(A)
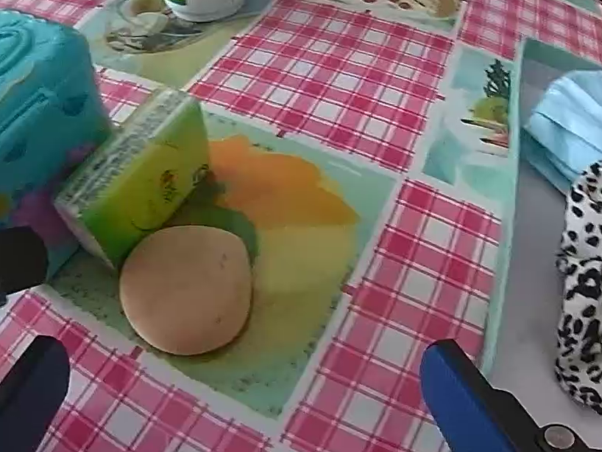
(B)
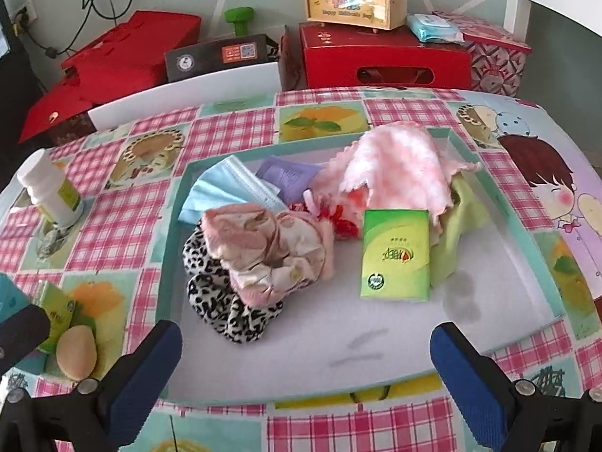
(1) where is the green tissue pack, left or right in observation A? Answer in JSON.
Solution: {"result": "left"}
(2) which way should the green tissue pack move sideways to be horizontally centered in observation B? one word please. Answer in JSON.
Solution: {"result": "left"}
